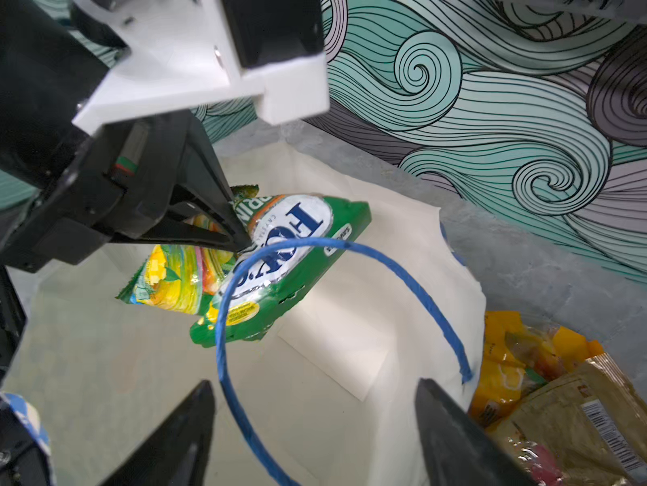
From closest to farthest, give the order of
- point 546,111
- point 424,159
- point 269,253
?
1. point 269,253
2. point 546,111
3. point 424,159

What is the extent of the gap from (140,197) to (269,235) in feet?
0.260

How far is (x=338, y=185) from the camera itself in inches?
9.24

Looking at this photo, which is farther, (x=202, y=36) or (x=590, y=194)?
(x=590, y=194)

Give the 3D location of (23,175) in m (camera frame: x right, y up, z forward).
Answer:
(-0.113, 0.024, 0.098)

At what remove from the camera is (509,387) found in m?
0.309

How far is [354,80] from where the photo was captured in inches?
24.84

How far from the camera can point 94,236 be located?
0.313 ft

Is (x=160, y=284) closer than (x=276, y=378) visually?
Yes

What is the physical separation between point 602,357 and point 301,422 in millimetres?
348

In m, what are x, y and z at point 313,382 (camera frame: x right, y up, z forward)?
(-0.015, -0.177, 0.373)

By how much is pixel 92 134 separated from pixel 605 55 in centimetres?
55.9

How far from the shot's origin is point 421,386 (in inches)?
3.62

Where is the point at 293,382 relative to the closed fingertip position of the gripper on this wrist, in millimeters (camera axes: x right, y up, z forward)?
(-36, -128, 277)

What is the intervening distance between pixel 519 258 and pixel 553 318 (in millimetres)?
105

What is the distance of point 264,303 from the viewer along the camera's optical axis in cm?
15.9

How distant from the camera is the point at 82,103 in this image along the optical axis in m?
0.092

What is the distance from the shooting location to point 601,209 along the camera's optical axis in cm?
46.2

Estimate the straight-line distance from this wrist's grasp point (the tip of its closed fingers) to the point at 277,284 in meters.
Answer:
0.071

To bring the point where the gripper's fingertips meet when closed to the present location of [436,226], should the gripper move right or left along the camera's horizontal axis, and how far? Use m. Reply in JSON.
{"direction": "right", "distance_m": 0.081}

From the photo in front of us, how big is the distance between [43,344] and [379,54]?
2.122 ft

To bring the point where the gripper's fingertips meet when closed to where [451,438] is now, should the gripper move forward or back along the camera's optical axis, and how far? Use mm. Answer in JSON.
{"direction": "back", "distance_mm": 23}

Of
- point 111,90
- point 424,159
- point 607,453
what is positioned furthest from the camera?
point 424,159

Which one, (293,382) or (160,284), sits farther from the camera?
(293,382)

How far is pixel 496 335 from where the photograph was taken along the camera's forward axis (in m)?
0.347

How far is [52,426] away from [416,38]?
651mm

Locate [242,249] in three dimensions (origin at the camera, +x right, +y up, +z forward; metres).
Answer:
(-0.054, -0.004, 0.178)
